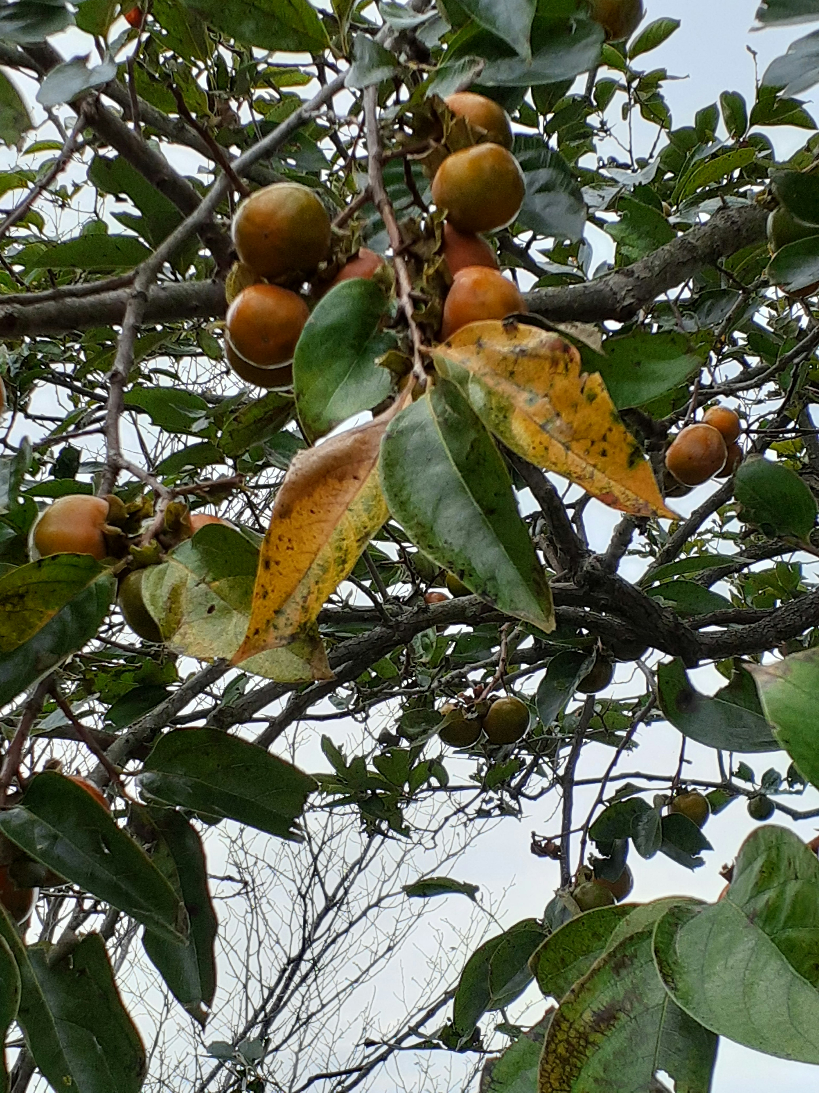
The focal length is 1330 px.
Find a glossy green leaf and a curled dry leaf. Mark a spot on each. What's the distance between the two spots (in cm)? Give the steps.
Glossy green leaf: pixel (462, 503), depth ≈ 43.4 cm
Curled dry leaf: pixel (316, 534), depth ≈ 43.4 cm
Difference in the image plane ≈ 4.9 cm
Depth difference = 43.4 − 43.4 = 0.0 cm
Distance = √(difference in the image plane² + depth difference²) = √(4.9² + 0.0²) = 4.9 cm
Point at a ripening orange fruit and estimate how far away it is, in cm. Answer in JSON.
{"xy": [282, 231], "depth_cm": 57.6}
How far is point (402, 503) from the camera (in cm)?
42.7
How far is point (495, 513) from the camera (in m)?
0.434
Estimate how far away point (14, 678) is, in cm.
52.4
